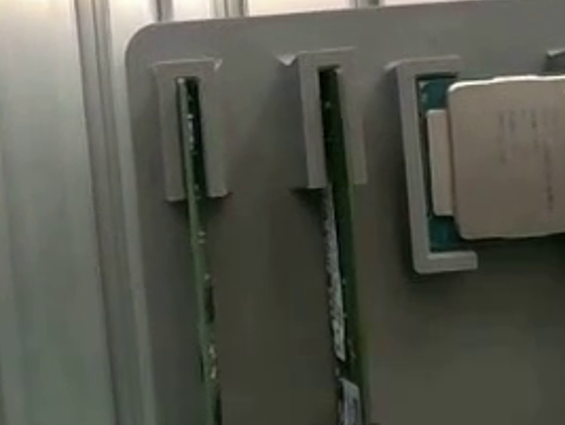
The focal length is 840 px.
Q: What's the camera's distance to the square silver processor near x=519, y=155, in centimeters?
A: 22.8 cm
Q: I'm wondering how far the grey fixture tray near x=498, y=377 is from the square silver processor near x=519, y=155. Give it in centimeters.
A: 6.4 cm
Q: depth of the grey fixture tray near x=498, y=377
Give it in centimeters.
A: 24.3 cm
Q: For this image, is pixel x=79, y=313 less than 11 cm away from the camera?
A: No
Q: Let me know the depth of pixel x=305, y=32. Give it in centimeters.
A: 23.6 cm
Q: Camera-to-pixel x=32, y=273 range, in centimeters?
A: 23.6 cm
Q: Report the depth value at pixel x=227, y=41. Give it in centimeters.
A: 23.4 cm
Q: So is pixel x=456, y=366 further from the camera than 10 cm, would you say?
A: Yes
